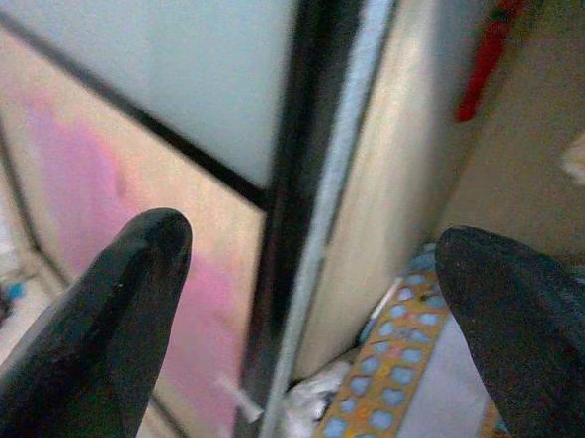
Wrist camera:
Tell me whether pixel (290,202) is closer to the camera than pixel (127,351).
no
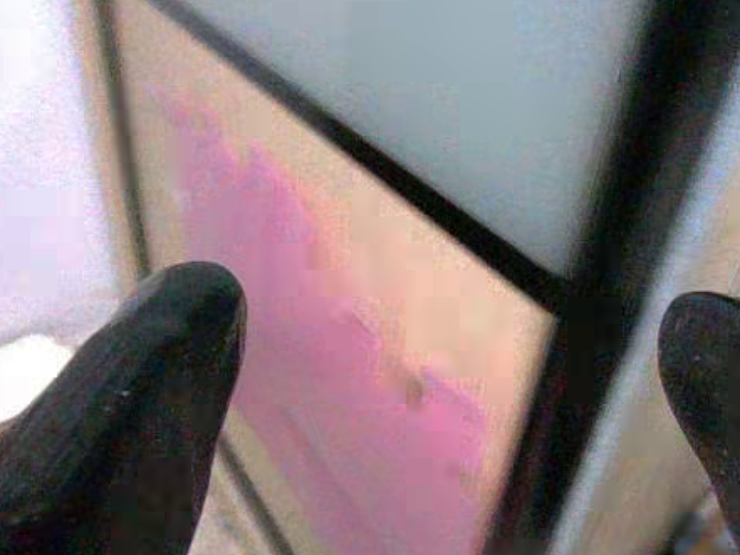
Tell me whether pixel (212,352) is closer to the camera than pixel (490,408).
yes
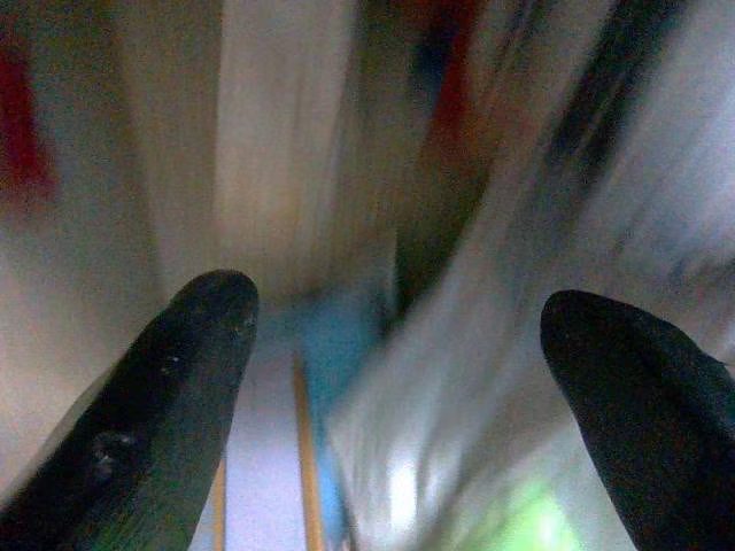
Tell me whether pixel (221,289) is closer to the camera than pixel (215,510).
yes
